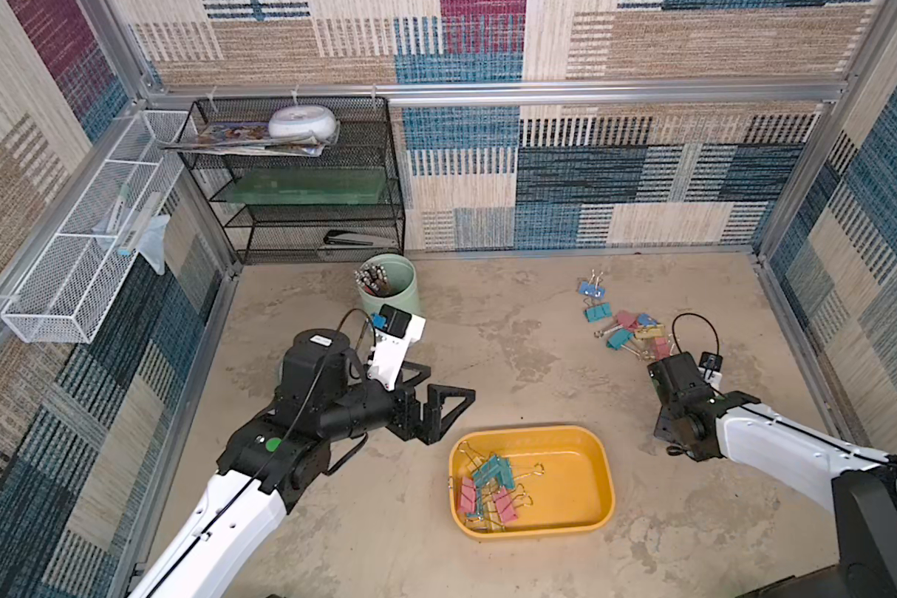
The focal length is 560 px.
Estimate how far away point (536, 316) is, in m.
1.128
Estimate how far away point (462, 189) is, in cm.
114.6
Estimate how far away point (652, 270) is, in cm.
120.5
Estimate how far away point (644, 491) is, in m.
0.899
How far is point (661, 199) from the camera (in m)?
1.178
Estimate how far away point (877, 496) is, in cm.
45.6
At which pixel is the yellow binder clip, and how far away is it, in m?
(493, 521), 0.847 m
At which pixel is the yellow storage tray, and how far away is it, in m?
(574, 493), 0.891 m
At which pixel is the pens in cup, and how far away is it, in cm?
(372, 278), 95.4 cm
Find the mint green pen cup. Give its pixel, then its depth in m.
(402, 294), 0.963 m
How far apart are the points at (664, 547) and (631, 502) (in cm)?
7.8
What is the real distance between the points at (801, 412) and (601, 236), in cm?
52.4
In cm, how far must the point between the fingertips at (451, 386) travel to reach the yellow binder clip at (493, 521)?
25.9
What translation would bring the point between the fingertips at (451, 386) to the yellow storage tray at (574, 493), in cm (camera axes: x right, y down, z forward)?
18.7, 19.3, 16.7
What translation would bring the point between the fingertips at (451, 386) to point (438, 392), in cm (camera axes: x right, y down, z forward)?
-1.0, -0.8, -10.1
